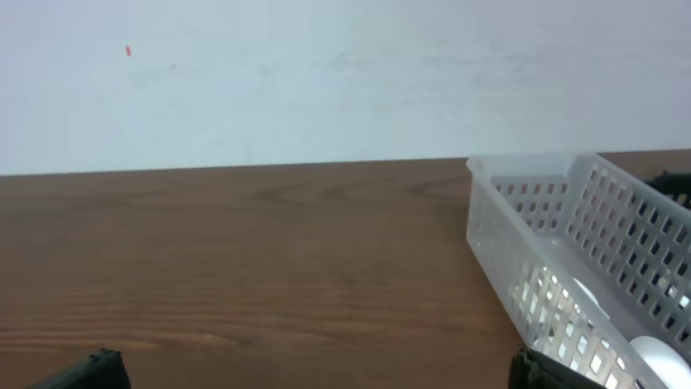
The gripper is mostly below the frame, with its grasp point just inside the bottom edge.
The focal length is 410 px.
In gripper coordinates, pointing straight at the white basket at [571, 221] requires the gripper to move down.
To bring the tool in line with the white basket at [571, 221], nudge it right.
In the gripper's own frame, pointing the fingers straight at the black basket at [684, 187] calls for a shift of 324 mm to the right and 51 mm down.
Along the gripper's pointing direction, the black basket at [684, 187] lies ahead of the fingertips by 264 mm.
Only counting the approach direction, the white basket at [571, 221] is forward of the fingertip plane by 303 mm.
